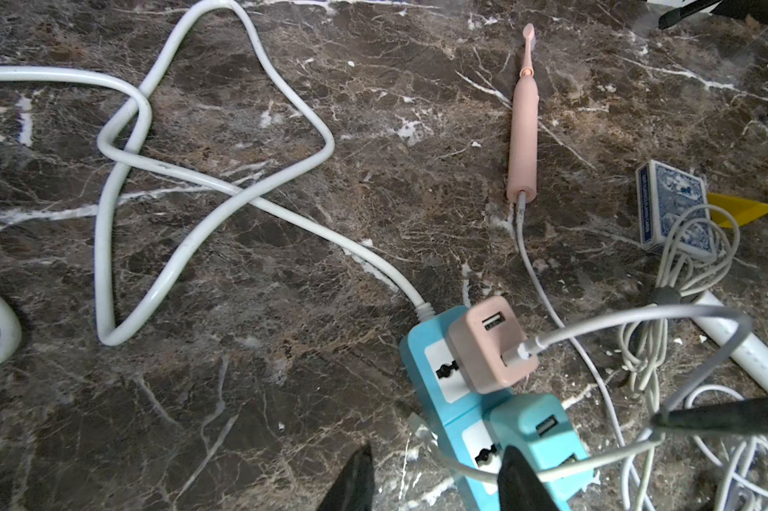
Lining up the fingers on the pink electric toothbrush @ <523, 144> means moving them 3.3 inches to the right and 2.3 inches up.
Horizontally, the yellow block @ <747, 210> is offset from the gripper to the right.
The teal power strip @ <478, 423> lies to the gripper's right.
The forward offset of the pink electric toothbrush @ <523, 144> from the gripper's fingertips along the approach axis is 9.7 inches.
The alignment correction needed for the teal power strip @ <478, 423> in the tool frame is 1.1 inches to the right and 2.7 inches down.
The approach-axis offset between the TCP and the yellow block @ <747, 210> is 9.6 inches.
